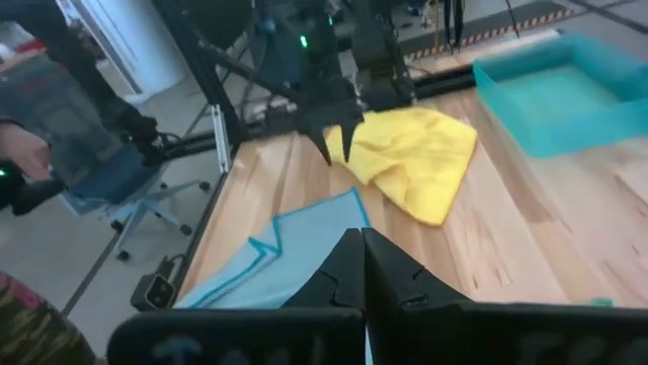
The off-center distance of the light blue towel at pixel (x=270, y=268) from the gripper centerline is 8.9 cm left.
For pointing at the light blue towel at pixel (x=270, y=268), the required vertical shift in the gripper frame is down.
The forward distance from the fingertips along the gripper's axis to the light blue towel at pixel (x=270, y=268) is 30.8 cm.
